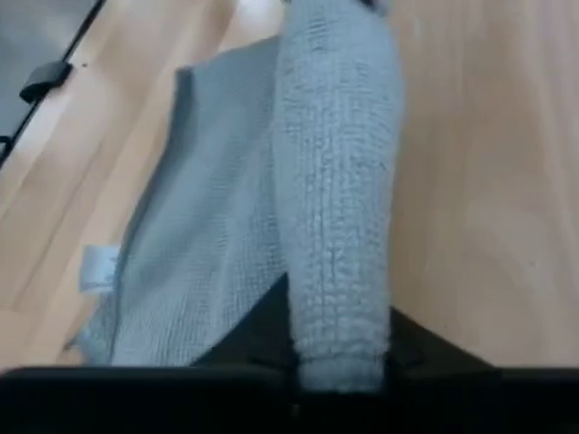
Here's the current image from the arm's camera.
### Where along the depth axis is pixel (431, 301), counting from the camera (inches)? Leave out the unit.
4.8

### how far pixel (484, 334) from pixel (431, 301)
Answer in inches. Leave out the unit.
0.7

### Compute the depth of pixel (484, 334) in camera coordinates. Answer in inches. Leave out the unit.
4.4

